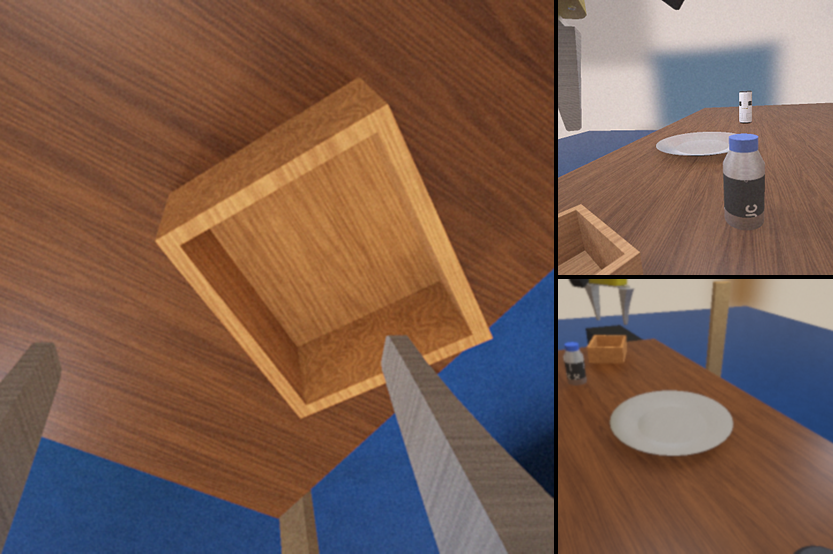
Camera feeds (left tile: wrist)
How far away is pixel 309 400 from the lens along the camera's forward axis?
0.24 metres

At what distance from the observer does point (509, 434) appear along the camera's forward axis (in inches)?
63.41

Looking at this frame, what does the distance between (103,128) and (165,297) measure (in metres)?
0.09

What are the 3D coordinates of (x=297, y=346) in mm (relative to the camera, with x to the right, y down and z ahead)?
(11, 40, 280)

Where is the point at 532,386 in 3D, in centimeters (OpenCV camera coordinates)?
(75.2, 32.2, 149.6)

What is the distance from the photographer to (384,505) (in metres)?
1.79

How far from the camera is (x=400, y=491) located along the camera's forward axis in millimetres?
1747

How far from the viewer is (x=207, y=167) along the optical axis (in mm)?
222

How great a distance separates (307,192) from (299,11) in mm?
75

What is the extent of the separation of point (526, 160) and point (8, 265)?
25.7 cm

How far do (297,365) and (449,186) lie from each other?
11.7 centimetres

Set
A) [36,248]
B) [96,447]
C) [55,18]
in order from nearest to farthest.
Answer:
[55,18] → [36,248] → [96,447]

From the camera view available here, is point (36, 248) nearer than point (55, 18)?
No

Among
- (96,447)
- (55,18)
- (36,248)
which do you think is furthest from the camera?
(96,447)

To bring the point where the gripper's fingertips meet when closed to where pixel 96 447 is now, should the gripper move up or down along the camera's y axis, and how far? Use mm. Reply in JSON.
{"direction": "down", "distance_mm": 94}

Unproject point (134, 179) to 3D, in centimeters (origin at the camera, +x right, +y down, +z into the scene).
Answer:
(-6.6, -4.5, 22.3)

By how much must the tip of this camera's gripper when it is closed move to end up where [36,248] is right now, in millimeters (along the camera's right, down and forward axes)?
(-106, -35, 106)

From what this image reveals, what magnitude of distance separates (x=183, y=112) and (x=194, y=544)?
2.01 meters

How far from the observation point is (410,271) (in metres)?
0.26

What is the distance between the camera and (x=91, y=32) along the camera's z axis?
189mm

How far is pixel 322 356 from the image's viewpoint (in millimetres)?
263

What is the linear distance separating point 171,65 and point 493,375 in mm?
1480

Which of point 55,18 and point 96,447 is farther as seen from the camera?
point 96,447

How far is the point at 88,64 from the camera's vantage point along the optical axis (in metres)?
0.20

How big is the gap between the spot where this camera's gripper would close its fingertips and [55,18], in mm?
151
